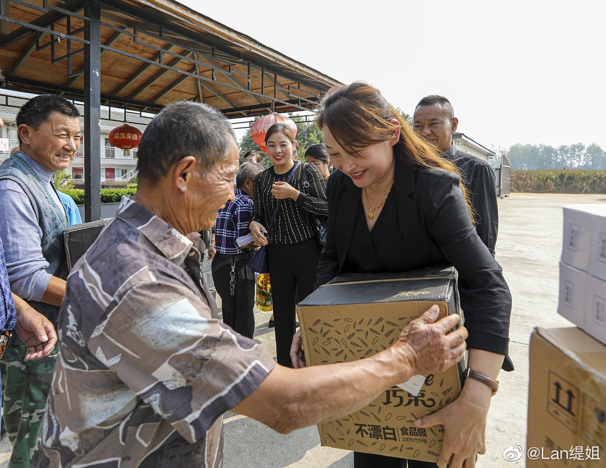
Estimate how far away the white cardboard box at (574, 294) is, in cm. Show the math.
Endpoints: (560, 261), (581, 327)
Real span ≈ 14.5 cm
Span in pixels = √((581 - 560)² + (327 - 261)²) = 69 px
Focal length ≈ 400 px
Depth = focal length · real span / span in pixels = 400 · 14.5 / 69 = 84.1 cm
